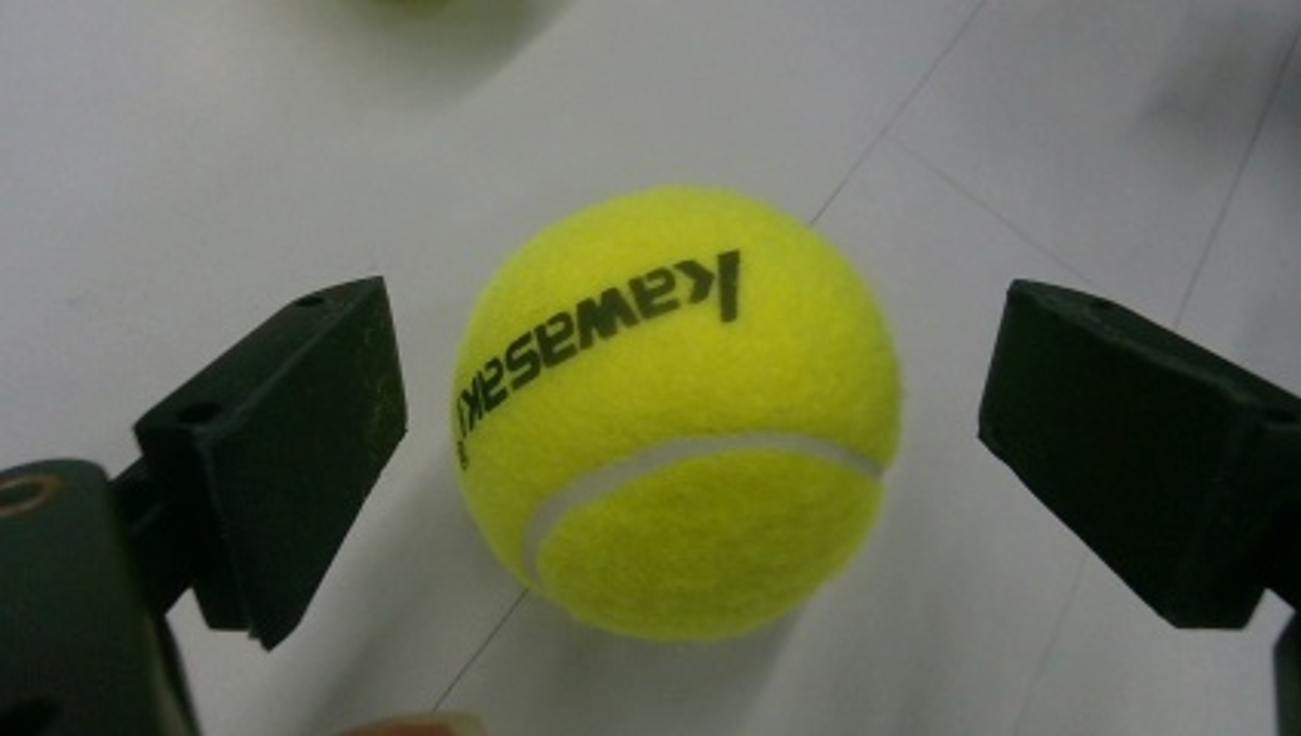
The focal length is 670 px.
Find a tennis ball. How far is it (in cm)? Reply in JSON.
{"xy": [676, 391], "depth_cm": 7.3}
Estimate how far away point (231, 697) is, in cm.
10.6
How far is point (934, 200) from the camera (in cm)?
17.4
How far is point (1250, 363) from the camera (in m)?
0.175
